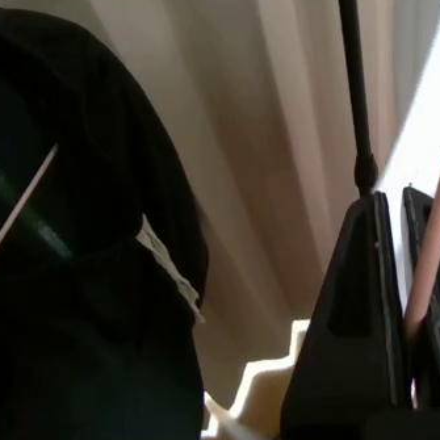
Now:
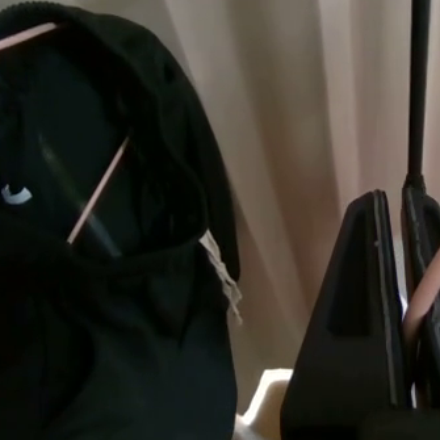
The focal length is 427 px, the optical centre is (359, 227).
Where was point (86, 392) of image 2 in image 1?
[22, 405]
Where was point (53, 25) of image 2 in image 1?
out of view
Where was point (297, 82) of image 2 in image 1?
[244, 71]
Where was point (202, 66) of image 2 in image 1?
[140, 61]
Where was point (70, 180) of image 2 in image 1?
out of view
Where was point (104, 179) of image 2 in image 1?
[31, 185]
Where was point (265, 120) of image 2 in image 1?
[216, 112]
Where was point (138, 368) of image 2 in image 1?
[85, 375]
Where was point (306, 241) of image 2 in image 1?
[275, 232]
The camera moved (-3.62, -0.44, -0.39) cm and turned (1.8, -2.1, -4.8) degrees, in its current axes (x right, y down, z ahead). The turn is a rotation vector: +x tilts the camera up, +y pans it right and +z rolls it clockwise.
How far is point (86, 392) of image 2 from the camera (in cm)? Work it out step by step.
Same point in image 1: (22, 405)
Lens distortion: too large to triangulate
Depth by eye ≈ 29.4 cm
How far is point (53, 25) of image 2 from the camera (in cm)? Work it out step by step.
Same point in image 1: out of view, so can't triangulate
Depth by eye ≈ 31.1 cm
